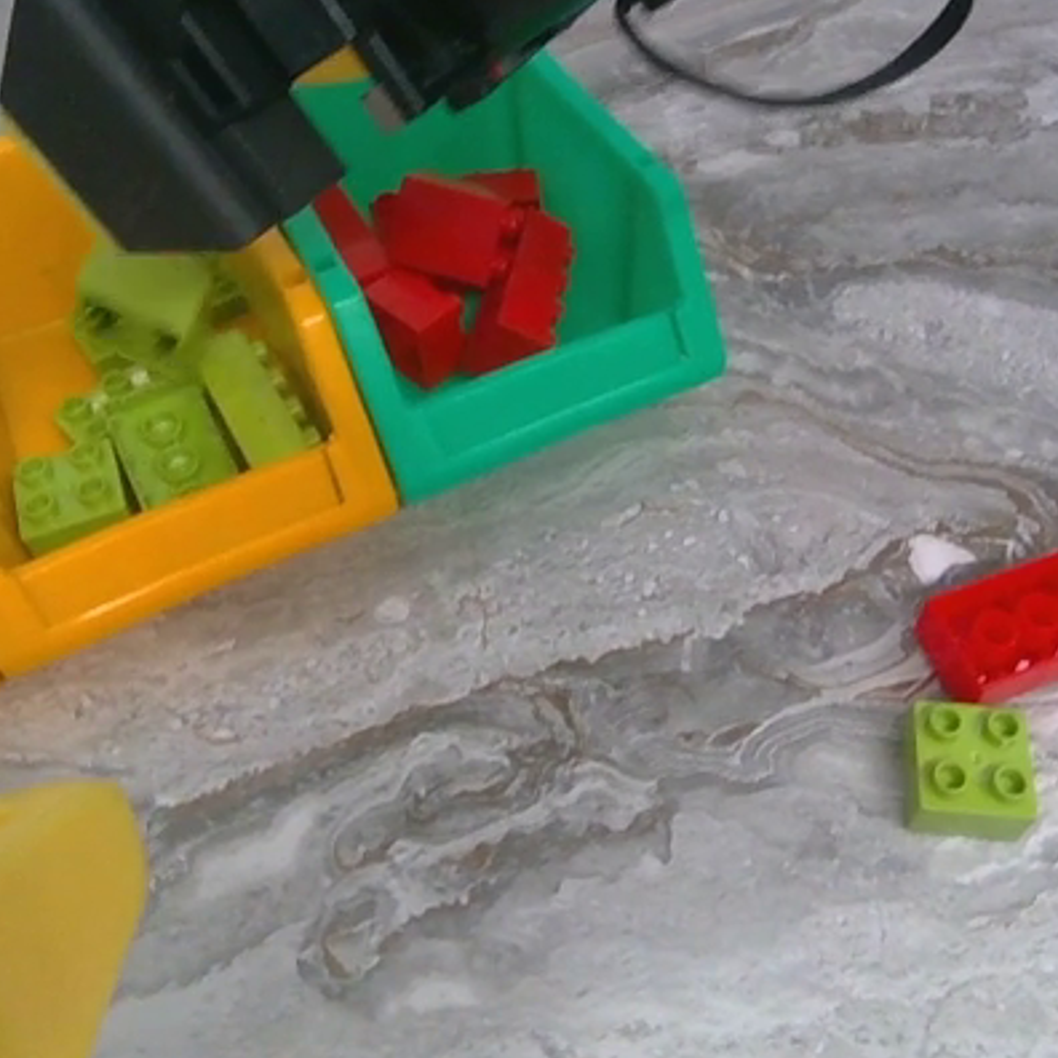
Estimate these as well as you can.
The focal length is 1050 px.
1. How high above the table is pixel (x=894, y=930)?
about 0.000m
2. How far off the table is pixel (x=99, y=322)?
about 0.016m
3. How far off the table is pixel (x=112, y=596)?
about 0.035m
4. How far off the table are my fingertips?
about 0.203m
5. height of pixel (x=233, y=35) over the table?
about 0.192m
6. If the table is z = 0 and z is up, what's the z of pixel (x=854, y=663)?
about 0.000m
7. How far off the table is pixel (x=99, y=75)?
about 0.189m
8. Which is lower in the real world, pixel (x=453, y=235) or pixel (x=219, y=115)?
pixel (x=453, y=235)
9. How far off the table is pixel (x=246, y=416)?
about 0.036m
